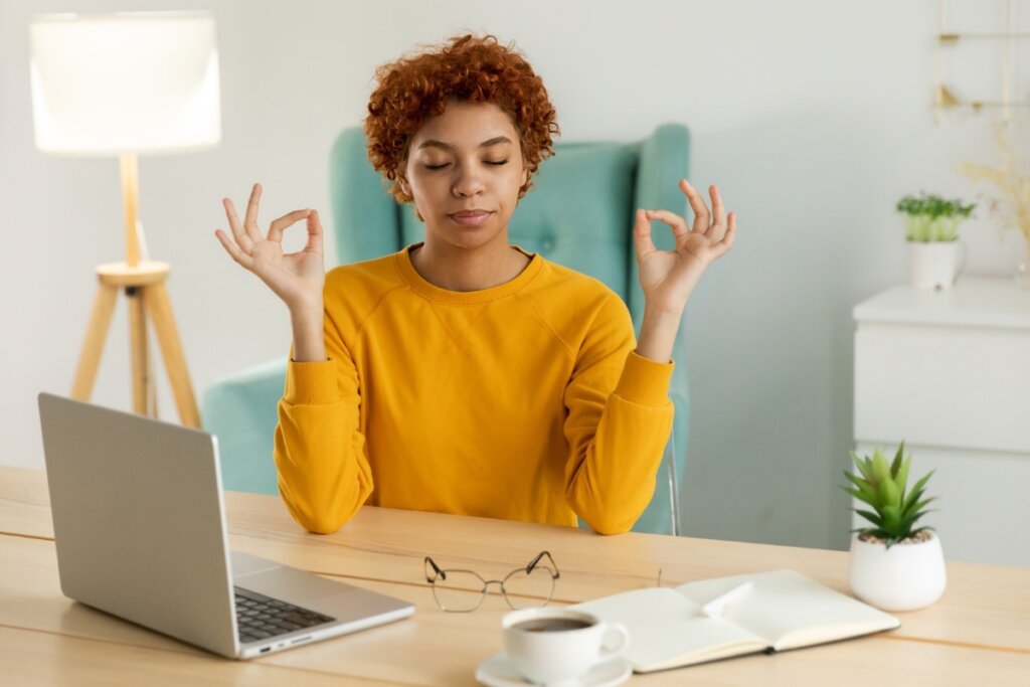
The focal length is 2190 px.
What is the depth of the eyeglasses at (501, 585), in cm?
233.3
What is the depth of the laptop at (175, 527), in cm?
220.5
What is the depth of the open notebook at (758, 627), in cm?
218.1
